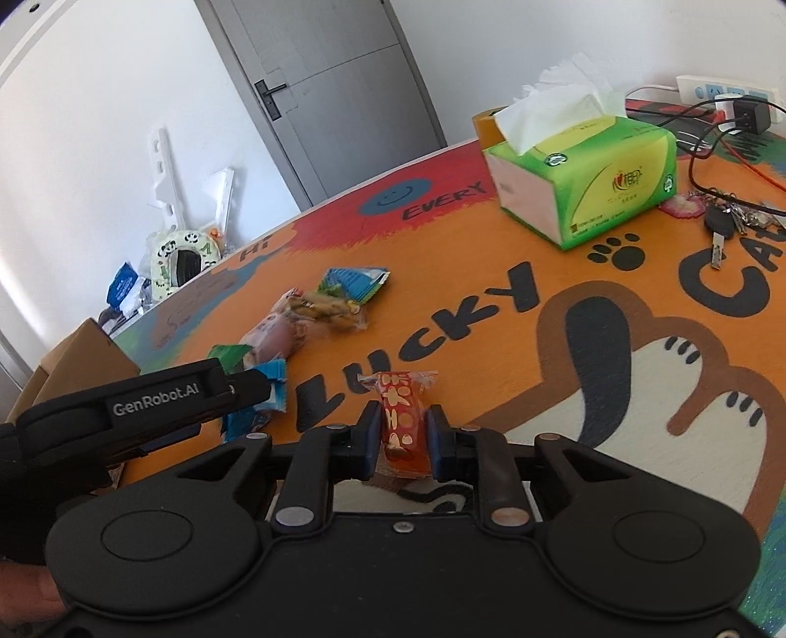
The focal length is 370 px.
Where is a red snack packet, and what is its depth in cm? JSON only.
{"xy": [402, 417], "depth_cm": 12.3}
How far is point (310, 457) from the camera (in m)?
0.079
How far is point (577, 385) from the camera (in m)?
0.157
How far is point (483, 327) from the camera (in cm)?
20.9
